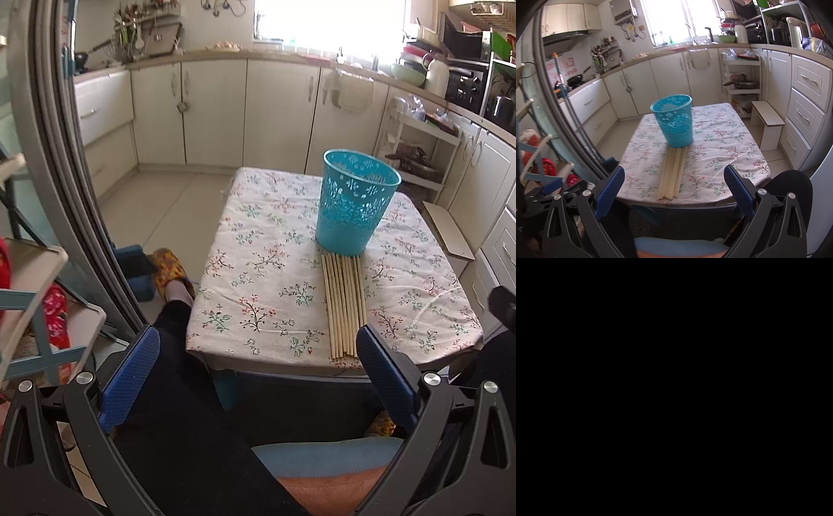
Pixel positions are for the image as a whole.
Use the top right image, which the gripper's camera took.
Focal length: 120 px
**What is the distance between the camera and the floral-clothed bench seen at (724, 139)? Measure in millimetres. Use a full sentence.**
The floral-clothed bench seen at (724, 139) is at a depth of 414 millimeters.

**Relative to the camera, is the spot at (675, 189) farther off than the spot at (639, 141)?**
no

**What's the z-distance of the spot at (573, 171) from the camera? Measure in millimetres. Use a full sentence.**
The spot at (573, 171) sits 441 millimeters from the camera.

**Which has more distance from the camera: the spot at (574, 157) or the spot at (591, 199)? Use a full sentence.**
Out of the spot at (591, 199) and the spot at (574, 157), the one further from the camera is the spot at (574, 157).

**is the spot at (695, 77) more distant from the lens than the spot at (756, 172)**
yes

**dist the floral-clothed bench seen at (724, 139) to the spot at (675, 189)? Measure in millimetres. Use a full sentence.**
Between the floral-clothed bench seen at (724, 139) and the spot at (675, 189), the distance is 248 millimeters.

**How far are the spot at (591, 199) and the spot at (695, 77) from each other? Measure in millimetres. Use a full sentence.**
From the spot at (591, 199) to the spot at (695, 77) it is 1327 millimeters.

